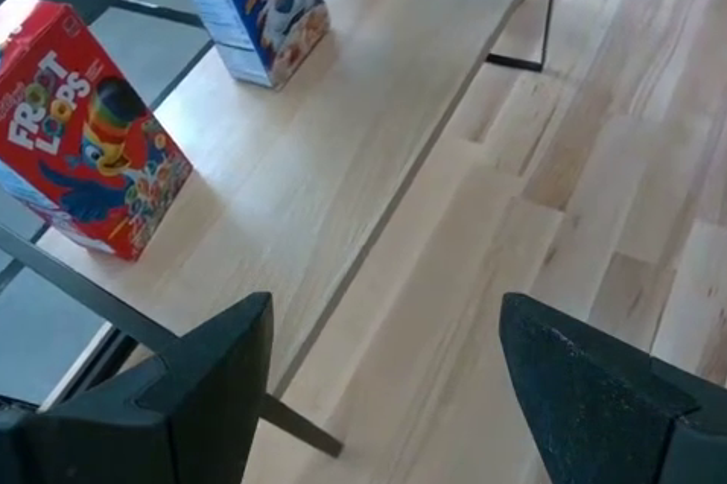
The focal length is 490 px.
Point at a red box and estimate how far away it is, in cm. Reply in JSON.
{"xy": [29, 104], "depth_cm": 21.0}
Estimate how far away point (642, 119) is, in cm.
43.4
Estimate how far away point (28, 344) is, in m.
1.493
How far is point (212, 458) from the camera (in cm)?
7.2
